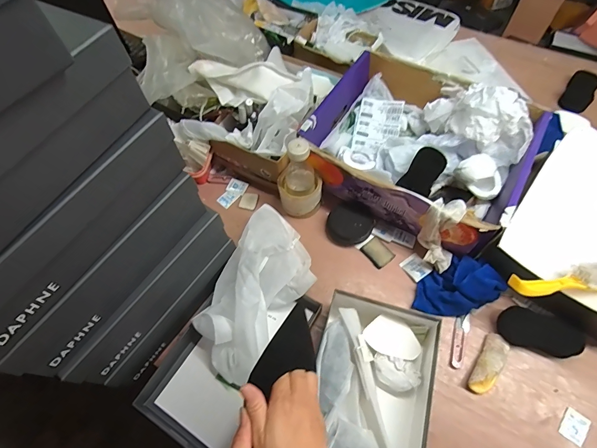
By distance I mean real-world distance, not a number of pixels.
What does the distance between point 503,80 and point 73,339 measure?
1.09 metres

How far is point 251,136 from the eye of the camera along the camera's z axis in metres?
0.74

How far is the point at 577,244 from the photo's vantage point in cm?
64.0

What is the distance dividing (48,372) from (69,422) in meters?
1.01

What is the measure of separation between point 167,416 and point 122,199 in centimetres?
41.8

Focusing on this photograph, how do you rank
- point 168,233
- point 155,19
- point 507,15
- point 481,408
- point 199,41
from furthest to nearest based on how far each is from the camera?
point 507,15 → point 155,19 → point 199,41 → point 481,408 → point 168,233

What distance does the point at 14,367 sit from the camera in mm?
380

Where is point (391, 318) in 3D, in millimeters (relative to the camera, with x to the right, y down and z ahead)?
(159, 163, 598)

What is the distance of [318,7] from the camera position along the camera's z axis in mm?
1040

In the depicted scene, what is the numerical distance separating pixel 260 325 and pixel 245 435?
23.8 cm

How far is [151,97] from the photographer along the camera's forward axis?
73.1 cm

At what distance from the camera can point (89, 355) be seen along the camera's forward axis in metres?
0.46

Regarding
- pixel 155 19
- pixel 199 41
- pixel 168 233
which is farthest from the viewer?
pixel 155 19

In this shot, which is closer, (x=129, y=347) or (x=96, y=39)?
(x=96, y=39)

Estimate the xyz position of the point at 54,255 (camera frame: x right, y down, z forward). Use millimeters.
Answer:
(-246, 32, 352)

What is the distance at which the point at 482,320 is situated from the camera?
640 mm

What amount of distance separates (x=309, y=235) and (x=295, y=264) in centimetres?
10.1

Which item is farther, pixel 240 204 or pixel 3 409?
pixel 3 409

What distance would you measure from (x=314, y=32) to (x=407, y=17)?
330mm

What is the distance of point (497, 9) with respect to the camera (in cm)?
213.2

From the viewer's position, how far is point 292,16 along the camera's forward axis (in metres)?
1.01

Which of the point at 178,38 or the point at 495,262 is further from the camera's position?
the point at 178,38

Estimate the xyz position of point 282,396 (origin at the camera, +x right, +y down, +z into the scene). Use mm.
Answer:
(-17, 188, 379)
